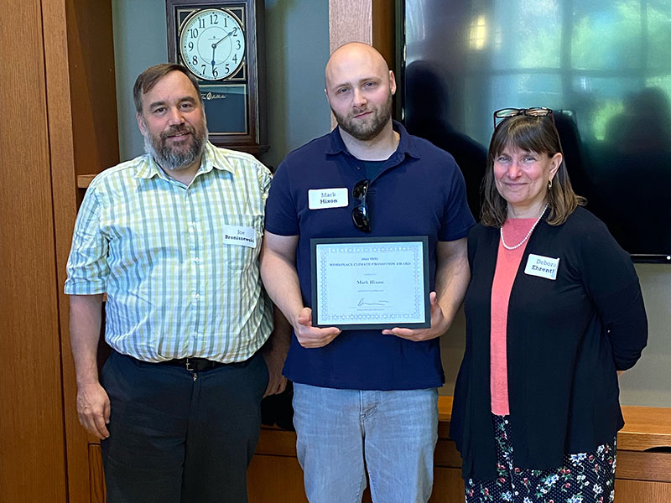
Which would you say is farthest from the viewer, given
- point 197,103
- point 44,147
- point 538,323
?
point 44,147

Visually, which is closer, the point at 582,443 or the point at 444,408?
the point at 582,443

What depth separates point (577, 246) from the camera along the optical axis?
1.57m

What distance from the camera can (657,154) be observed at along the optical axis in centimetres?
212

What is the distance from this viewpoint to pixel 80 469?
235cm

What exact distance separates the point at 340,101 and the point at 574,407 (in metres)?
0.90

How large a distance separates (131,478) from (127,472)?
2 centimetres

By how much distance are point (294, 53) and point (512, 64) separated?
0.73m

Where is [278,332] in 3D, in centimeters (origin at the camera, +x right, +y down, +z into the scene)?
(-16, 23, 204)

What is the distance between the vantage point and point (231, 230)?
1856 mm

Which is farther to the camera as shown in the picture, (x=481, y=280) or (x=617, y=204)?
(x=617, y=204)

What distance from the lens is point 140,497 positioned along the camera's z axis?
188 centimetres

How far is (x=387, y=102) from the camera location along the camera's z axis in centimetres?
172

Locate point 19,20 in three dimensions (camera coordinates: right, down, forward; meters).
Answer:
(-0.97, -0.71, 2.20)

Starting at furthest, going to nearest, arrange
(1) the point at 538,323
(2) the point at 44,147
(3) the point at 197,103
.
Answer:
1. (2) the point at 44,147
2. (3) the point at 197,103
3. (1) the point at 538,323

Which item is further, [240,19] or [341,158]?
[240,19]

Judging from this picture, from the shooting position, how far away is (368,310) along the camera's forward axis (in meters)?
1.71

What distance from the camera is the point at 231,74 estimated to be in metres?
2.27

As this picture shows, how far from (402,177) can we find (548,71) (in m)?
0.75

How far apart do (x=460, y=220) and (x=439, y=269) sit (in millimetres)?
146

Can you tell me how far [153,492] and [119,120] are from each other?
1331 mm

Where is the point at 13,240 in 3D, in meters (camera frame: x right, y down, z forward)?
(-1.02, -0.04, 2.27)

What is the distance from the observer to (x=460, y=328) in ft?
8.13
